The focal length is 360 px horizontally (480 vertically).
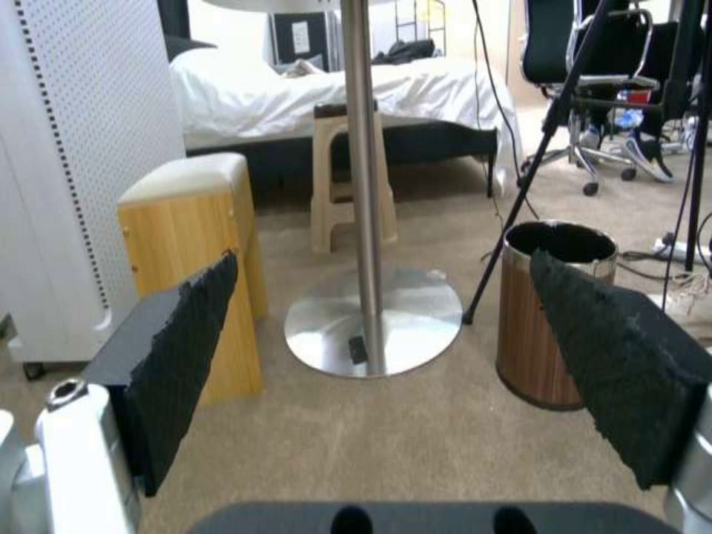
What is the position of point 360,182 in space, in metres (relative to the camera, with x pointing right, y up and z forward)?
(0.013, 0.169, 1.002)

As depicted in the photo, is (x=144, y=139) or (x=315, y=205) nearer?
(x=144, y=139)

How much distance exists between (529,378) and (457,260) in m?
0.66

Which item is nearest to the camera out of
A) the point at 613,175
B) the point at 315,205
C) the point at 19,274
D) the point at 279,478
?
the point at 279,478

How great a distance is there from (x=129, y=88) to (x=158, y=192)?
1.598 ft

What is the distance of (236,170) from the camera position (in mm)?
909

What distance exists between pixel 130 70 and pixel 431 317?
3.464 ft

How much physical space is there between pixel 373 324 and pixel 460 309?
270mm

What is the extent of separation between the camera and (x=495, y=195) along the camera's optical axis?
2.00 metres

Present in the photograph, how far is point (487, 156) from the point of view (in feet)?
6.47

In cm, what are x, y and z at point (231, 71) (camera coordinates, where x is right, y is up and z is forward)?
(-69.2, 80.2, 200.2)

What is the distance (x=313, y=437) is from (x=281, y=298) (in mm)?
576

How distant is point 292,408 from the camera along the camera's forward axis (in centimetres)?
85.6

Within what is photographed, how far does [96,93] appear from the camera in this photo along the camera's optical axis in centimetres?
95.4

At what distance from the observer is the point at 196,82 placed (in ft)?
6.38

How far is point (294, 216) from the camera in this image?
2.07 m

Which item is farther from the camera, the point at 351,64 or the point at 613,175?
the point at 613,175

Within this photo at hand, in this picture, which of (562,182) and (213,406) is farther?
(562,182)

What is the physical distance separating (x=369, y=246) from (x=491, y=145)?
1.21m

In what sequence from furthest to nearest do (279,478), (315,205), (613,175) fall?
(613,175)
(315,205)
(279,478)

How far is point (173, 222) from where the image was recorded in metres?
0.77

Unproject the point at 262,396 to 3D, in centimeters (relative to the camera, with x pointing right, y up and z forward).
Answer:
(-23.5, -24.9, 90.0)

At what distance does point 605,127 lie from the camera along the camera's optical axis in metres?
2.25
